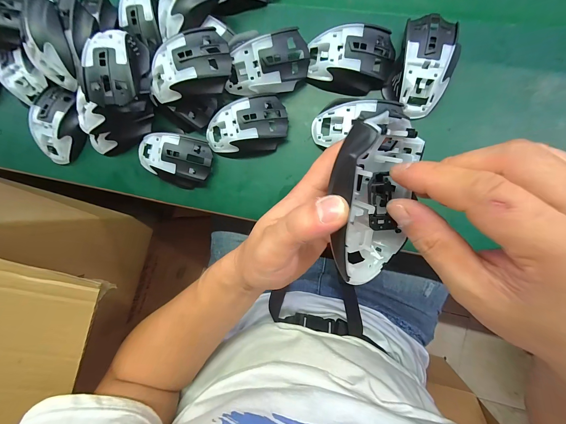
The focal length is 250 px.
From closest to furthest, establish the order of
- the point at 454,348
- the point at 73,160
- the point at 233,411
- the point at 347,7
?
the point at 233,411 → the point at 347,7 → the point at 73,160 → the point at 454,348

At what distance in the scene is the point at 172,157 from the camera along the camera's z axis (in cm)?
34.0

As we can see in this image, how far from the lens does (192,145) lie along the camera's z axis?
1.135 ft

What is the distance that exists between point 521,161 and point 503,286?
0.065m

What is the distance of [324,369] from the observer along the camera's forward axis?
28.8cm

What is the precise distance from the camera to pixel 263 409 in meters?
0.236

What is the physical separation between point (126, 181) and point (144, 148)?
73 mm

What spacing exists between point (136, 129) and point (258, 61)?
0.659 feet

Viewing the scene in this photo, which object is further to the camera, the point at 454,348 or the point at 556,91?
the point at 454,348

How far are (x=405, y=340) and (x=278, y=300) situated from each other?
20.5 cm

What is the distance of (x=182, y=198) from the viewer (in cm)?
38.3

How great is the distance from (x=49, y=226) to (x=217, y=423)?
368 millimetres

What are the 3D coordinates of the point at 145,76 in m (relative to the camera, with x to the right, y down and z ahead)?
(-0.187, -0.184, 0.339)

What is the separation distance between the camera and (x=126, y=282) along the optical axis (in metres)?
0.549

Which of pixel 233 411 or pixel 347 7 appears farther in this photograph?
pixel 347 7

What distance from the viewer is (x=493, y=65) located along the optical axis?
30.7 cm

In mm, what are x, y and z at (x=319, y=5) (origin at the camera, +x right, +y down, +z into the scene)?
(50, -285, 344)

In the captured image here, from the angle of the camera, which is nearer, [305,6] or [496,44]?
[496,44]

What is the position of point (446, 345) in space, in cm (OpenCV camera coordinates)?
(65.8, 53.7, 100.8)

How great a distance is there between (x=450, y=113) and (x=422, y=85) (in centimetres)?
5.5

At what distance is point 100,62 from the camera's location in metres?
0.291

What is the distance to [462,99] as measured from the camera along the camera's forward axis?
12.35 inches

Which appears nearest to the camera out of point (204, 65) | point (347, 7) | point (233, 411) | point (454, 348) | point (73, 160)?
point (233, 411)
